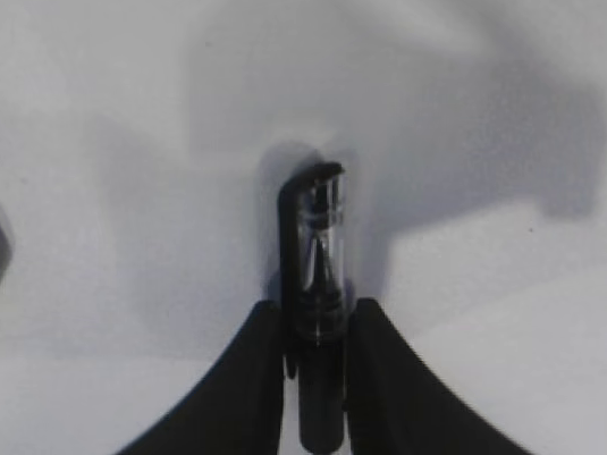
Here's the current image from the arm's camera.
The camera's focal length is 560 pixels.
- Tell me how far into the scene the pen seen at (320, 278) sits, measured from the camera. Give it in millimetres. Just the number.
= 112
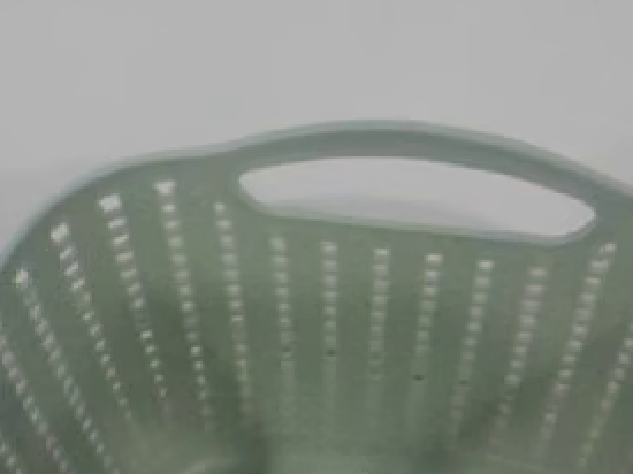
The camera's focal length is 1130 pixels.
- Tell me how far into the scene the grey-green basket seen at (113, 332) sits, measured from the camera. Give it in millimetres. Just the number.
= 236
